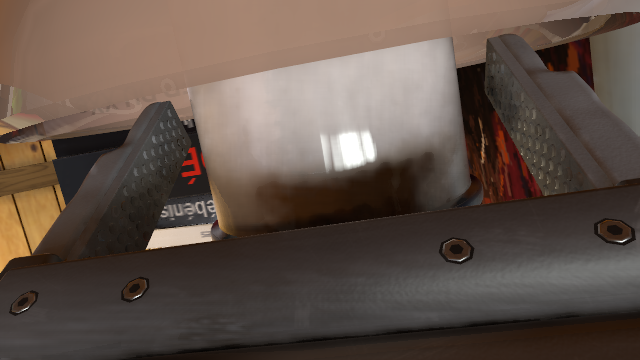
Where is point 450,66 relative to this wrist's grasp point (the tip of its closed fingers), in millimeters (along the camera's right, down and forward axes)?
(33, 0, -39)

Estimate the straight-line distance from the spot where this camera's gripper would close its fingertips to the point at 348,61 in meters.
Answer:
0.057

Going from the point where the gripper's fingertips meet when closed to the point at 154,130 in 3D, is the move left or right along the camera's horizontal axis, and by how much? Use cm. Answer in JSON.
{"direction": "left", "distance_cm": 5.7}

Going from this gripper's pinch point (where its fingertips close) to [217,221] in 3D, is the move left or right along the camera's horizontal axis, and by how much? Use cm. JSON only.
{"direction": "left", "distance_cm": 3.6}

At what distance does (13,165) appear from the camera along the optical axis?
1699 mm

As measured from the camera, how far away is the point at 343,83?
0.094m

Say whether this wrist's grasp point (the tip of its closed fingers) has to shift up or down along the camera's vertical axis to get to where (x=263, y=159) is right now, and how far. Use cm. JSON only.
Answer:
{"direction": "down", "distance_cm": 2.5}

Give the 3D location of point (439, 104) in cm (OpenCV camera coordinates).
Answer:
(3.0, -1.9, 10.5)

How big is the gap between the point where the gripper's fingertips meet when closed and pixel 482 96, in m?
0.460

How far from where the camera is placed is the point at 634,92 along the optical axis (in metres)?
0.182

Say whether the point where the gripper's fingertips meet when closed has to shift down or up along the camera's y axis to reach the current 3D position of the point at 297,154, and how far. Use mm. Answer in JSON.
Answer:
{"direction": "down", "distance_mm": 24}

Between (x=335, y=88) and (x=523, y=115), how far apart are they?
54 mm

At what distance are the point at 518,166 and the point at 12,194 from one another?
193.0cm

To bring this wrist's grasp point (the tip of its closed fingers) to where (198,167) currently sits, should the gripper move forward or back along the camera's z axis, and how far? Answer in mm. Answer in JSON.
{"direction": "forward", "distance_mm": 171}

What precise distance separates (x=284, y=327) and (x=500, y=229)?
0.034 m

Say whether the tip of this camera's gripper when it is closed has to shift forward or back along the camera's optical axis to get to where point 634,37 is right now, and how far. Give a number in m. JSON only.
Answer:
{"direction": "forward", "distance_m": 0.026}

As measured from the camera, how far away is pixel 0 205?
1694 millimetres

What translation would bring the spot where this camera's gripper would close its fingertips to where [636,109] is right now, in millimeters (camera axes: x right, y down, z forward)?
(137, -1, 33)

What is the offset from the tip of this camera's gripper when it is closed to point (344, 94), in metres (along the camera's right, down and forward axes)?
(0.004, 0.011, -0.055)

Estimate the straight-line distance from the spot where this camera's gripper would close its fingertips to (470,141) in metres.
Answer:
0.501
